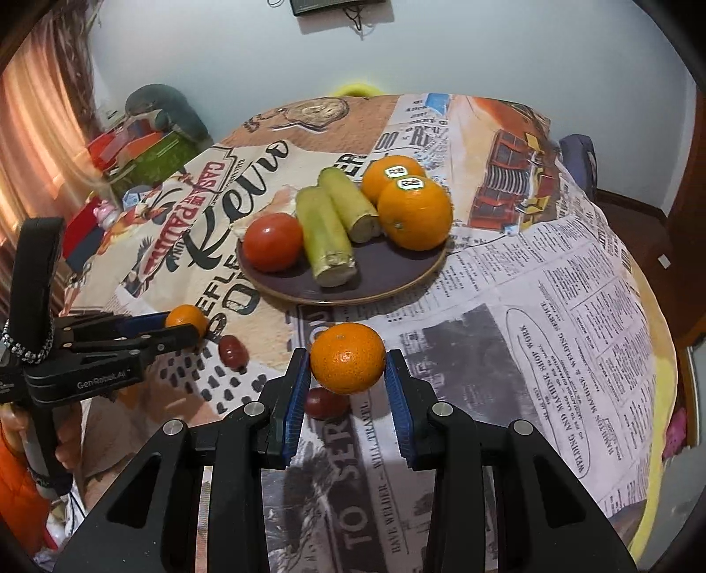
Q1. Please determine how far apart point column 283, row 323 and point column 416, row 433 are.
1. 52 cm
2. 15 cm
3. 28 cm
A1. 2

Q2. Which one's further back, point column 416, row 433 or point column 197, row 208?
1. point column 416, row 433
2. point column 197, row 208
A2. 2

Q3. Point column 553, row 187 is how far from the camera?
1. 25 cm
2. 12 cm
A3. 1

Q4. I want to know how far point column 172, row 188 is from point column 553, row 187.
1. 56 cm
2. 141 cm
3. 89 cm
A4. 1

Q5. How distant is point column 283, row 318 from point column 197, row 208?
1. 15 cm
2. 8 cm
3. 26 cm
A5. 3

